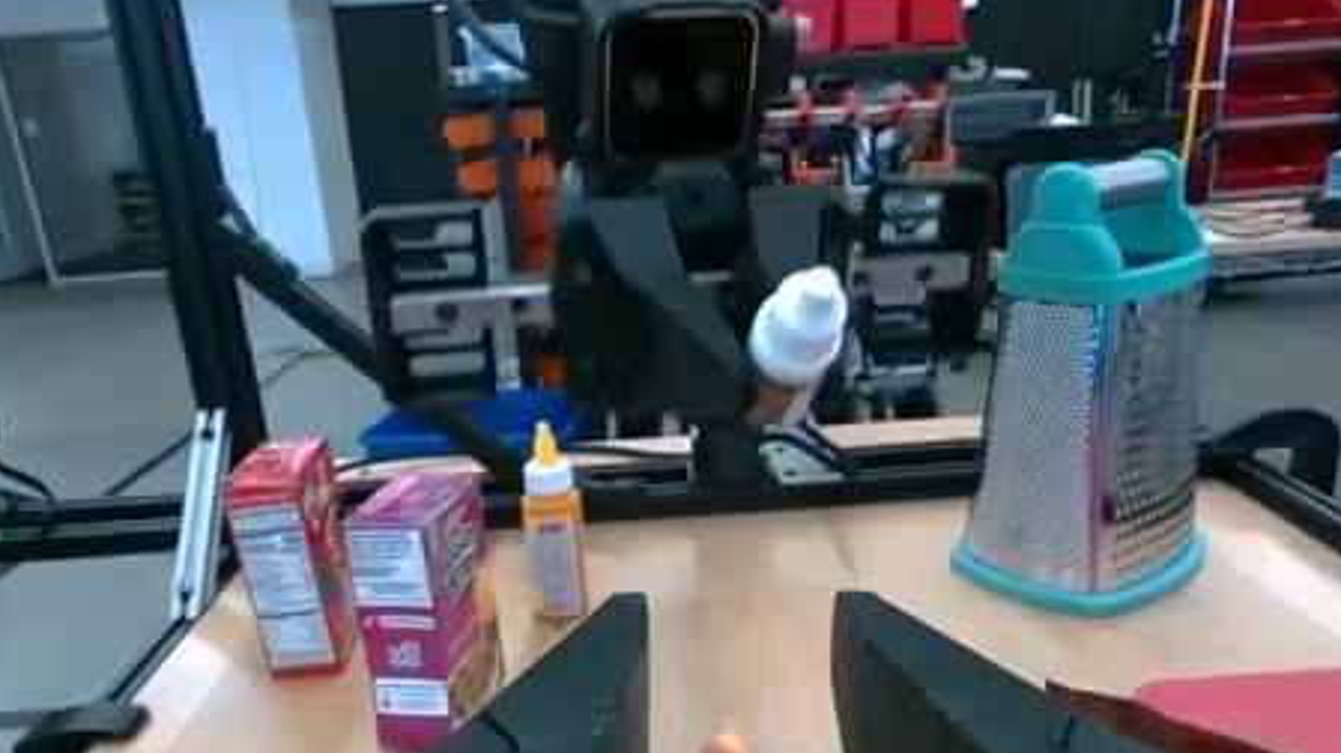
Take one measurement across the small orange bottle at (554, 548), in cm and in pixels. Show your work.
Physical span ≈ 11.3 cm
Edge pixels: (549, 431), (557, 616)
Span in the image = √((557 − 549)² + (616 − 431)²) = 185 px
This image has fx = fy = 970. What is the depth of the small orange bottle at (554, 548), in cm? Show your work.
Distance from the camera = focal length × physical span / span in the image = 970 × 11.3 / 185 = 59.2 cm
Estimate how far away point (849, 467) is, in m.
0.732
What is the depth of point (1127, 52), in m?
4.539
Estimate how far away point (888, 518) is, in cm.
69.9
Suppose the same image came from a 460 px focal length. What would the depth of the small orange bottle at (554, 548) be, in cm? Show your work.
Distance from the camera = focal length × physical span / span in the image = 460 × 11.3 / 185 = 28.1 cm
